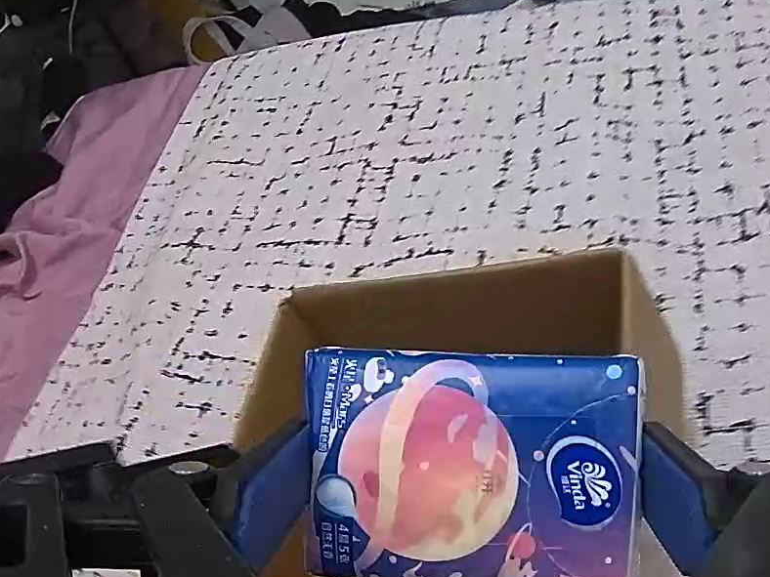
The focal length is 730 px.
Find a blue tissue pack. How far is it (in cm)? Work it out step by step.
Pixel: (454, 471)
Edges: (313, 470), (637, 479)
Apparent size = sqrt((637 - 313)**2 + (479 - 470)**2) = 324 px
Actual size ~ 5.6 cm
Depth = focal length * actual size / apparent size = 730 * 5.6 / 324 = 12.6 cm
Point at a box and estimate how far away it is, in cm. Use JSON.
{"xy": [563, 304], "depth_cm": 27.6}
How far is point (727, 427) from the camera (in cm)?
31.5
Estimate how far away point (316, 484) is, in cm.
12.3
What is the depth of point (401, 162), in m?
0.523
